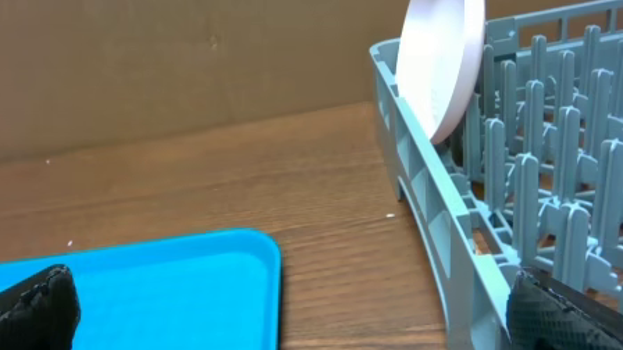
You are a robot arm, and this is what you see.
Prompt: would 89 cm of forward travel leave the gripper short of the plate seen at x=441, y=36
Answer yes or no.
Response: No.

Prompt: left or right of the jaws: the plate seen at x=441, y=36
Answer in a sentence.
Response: I'm going with right.

